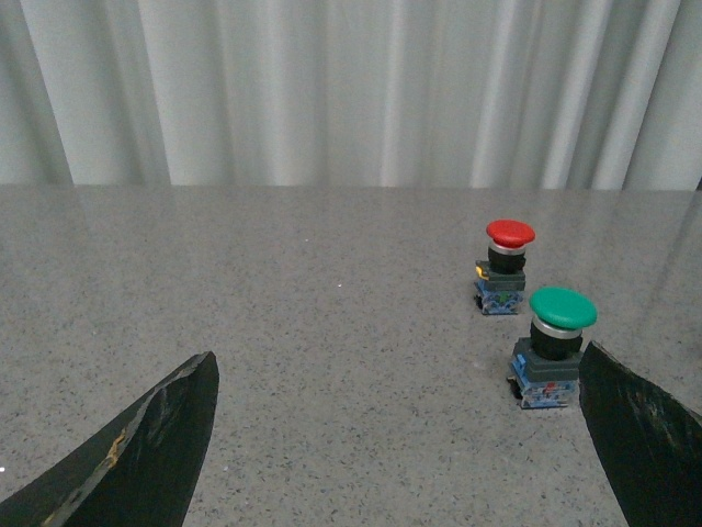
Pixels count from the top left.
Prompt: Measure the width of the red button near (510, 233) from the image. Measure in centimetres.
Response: ~3.6 centimetres

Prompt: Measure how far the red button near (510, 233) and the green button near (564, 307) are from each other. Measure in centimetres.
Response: ~10.3 centimetres

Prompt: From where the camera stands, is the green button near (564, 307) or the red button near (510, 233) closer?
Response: the green button

